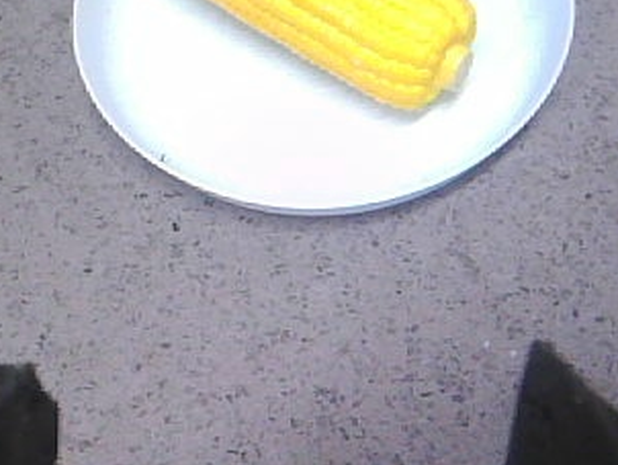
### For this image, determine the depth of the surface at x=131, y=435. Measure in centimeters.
Around 31.0 cm.

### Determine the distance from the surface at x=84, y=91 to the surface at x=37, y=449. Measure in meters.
Straight line: 0.282 m.

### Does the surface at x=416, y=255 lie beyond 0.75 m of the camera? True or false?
false

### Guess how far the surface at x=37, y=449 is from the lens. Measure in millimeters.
Looks like 111 mm.

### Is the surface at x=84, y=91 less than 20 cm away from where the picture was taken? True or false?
false

